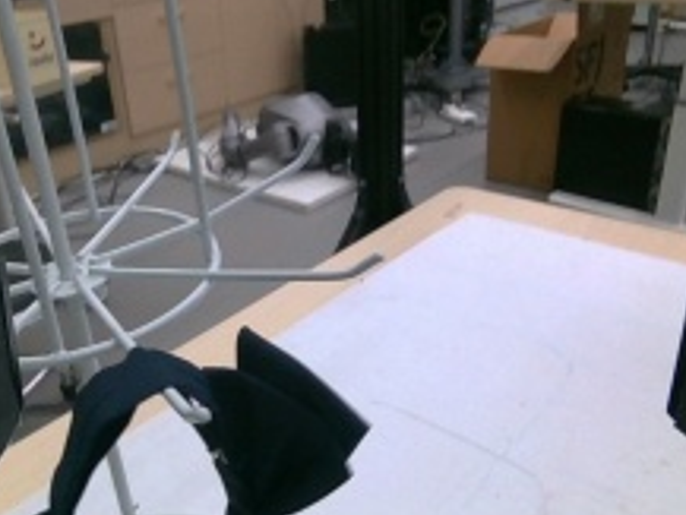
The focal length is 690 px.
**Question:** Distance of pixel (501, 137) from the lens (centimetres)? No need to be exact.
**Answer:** 241 cm

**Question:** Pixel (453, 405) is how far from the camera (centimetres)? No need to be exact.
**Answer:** 48 cm

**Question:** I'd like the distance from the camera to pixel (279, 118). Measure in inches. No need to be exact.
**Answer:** 98 in

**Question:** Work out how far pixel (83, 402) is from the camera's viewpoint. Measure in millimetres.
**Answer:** 165 mm

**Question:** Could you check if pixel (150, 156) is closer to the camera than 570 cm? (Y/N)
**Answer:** Y

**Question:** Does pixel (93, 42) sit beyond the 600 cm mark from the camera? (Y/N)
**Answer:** N

